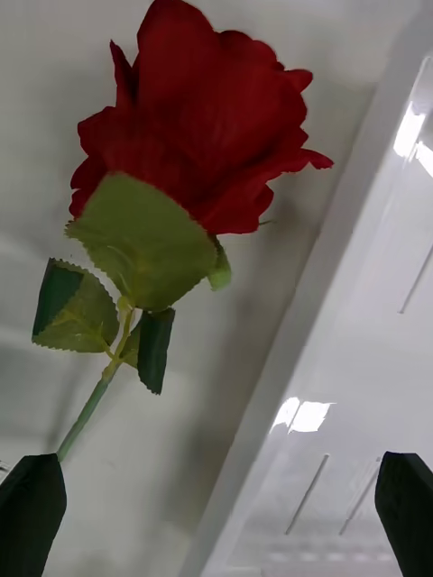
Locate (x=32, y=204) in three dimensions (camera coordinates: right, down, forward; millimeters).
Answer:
(-76, -37, 151)

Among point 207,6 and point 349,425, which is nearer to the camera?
point 207,6

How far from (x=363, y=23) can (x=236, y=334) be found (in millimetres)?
154

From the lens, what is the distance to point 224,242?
0.17 metres

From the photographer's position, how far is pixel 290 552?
0.845ft

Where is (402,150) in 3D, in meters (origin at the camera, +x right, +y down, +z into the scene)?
(0.088, -0.064, 0.162)

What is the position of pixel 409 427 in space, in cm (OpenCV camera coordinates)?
(13.2, 9.3, 23.5)

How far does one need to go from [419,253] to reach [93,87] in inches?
6.94

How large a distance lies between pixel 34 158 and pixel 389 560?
0.38 meters

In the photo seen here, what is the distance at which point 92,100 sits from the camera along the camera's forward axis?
14.1 centimetres

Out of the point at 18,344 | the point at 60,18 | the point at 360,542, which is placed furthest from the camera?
the point at 360,542

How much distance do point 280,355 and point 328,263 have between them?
0.06 m

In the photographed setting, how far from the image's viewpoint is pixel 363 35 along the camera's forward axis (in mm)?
153

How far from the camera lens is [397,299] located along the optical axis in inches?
7.69

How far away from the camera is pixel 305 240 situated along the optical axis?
0.18 metres

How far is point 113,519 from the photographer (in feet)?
0.74

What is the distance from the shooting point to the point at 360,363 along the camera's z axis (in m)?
0.21

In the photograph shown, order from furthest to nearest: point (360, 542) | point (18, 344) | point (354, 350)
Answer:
1. point (360, 542)
2. point (354, 350)
3. point (18, 344)

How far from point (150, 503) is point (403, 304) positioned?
19.8 centimetres

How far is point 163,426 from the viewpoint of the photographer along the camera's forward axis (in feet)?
0.68

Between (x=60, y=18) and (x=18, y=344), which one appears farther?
(x=18, y=344)

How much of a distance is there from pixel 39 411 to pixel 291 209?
0.550 ft
